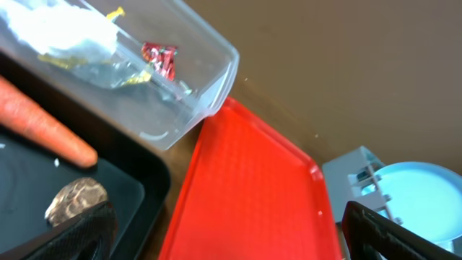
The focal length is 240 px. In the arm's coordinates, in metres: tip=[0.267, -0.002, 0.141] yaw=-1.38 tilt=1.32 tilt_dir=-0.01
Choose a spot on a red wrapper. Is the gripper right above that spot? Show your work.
Red wrapper: pixel (160, 58)
Where the gripper would land: below the image
Error right in the image ≈ -0.036 m
Error up in the image ≈ 0.293 m
Image right, in the arm's axes = (cos(yaw), sin(yaw)) = (cos(-1.38), sin(-1.38)) = (0.190, -0.982)
Image up, in the arm's axes = (-sin(yaw), cos(yaw)) = (0.982, 0.190)
Move = error right × image right + error up × image up = -0.036 × (0.190, -0.982) + 0.293 × (0.982, 0.190) = (0.281, 0.091) m
New position = tip + move = (0.267, -0.002) + (0.281, 0.091) = (0.548, 0.089) m
Length of the move = √(0.281² + 0.091²) = 0.295 m
Lined up (within 0.02 m)? 0.295 ≥ 0.02, so no
